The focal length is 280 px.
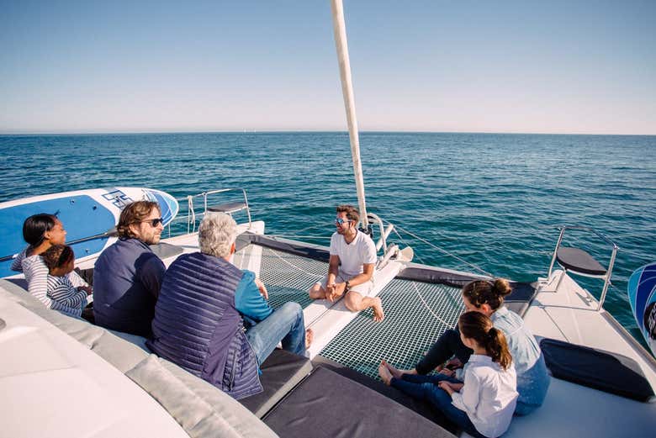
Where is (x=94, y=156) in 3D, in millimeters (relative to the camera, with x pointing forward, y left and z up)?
(39344, 33181, 8848)

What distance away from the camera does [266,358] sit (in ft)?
7.33

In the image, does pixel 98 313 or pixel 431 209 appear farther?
pixel 431 209

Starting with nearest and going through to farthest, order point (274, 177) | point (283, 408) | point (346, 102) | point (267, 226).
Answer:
1. point (283, 408)
2. point (346, 102)
3. point (267, 226)
4. point (274, 177)

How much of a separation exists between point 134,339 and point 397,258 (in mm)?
4226

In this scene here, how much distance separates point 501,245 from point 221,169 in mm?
24894

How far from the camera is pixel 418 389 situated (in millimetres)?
2287

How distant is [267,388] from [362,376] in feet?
2.98

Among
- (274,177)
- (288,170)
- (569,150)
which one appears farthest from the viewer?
(569,150)

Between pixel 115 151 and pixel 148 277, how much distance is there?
59.9m

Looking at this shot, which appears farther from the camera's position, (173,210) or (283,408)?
(173,210)

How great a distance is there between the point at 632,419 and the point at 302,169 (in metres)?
26.9

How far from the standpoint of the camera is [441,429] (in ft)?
5.70

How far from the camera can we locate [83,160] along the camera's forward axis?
111 feet

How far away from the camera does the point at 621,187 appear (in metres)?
20.0

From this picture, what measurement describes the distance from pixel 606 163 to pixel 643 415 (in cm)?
4628

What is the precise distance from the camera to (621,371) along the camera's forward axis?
8.56ft

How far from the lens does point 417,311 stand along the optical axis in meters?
3.89

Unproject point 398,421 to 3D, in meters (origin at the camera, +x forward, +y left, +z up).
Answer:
(1.76, -0.45, -1.29)

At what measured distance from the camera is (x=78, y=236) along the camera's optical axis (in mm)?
5949

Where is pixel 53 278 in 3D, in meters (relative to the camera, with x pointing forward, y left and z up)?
(2.76, 2.74, -0.60)

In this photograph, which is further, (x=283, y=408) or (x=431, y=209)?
(x=431, y=209)

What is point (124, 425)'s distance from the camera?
0.82 m
